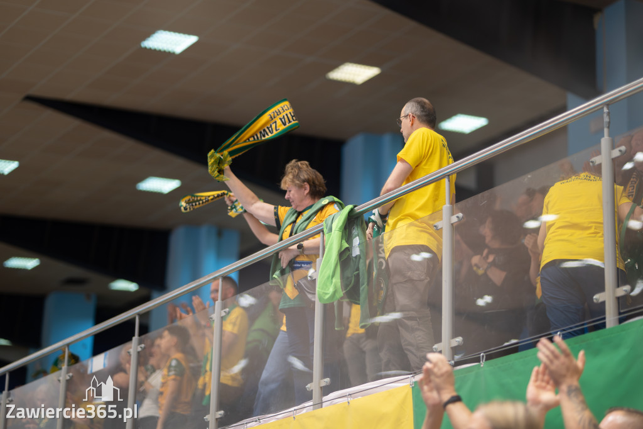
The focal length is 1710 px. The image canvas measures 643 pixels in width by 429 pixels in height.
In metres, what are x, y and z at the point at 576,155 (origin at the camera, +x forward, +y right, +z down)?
(7.23, 1.08, -0.25)

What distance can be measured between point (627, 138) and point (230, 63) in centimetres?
1591

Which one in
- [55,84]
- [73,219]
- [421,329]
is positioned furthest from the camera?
[73,219]

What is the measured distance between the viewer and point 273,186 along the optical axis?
2689 centimetres

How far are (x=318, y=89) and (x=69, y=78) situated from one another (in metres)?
3.48

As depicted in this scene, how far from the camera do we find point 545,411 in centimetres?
669

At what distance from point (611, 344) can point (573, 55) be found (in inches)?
518

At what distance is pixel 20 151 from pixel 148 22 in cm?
774

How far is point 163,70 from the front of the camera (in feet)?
74.9

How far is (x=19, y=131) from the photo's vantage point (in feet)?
85.3

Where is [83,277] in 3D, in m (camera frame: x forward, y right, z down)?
(40.76, -5.67, 1.51)

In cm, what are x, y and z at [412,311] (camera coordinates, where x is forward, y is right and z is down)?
(849, 45, 48)

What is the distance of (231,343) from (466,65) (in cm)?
1199

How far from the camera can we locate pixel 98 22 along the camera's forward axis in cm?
2035

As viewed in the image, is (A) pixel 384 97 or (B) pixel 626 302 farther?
(A) pixel 384 97

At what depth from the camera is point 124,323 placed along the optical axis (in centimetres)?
1412

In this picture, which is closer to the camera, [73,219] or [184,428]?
[184,428]

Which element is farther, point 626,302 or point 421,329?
point 421,329

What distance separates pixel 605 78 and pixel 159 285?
18.3m

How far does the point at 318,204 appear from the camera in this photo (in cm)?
1088

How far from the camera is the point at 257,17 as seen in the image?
20.2 meters

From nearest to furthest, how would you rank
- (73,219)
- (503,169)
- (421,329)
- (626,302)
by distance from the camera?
(626,302) → (421,329) → (503,169) → (73,219)

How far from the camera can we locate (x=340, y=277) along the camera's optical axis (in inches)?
371
